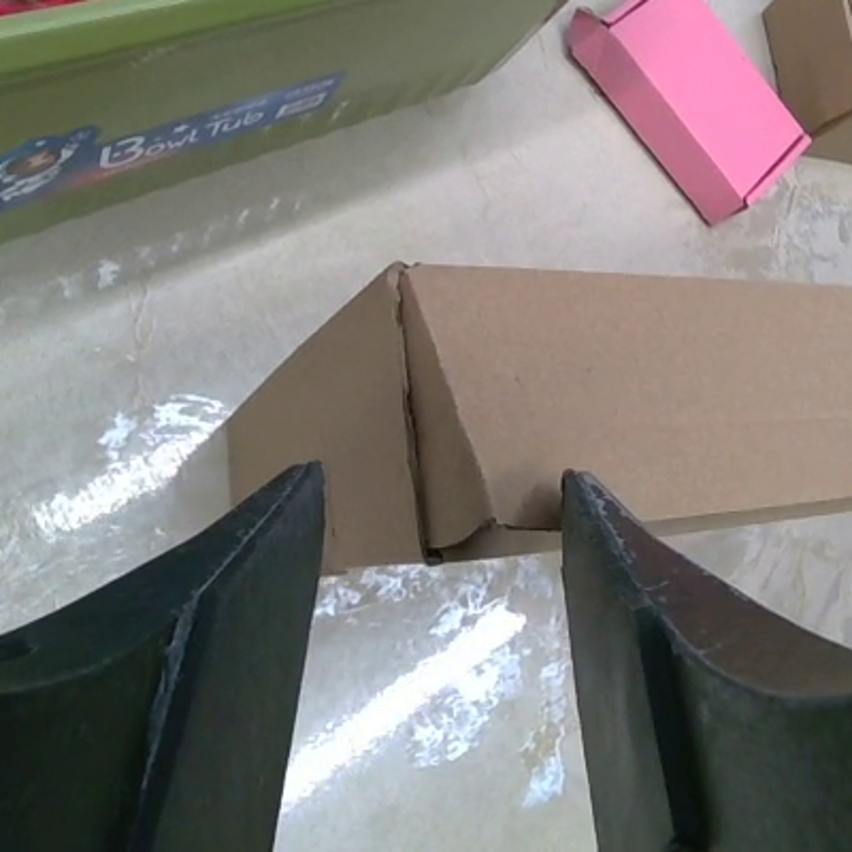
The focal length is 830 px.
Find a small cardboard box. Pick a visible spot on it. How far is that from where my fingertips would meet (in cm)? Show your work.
Where the fingertips would meet: at (438, 485), depth ≈ 14.8 cm
Small cardboard box: at (729, 403), depth ≈ 18.3 cm
Forward = object depth − fingertip depth = 18.3 − 14.8 = 3.5 cm
Right of the fingertips ≈ 6.2 cm
Down from the fingertips ≈ -1.2 cm
Distance = √(forward² + right² + down²) = √(3.5² + 6.2² + (-1.2)²) = 7.2 cm
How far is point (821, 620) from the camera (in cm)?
43.3
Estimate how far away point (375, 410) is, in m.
0.179
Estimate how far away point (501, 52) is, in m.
0.360
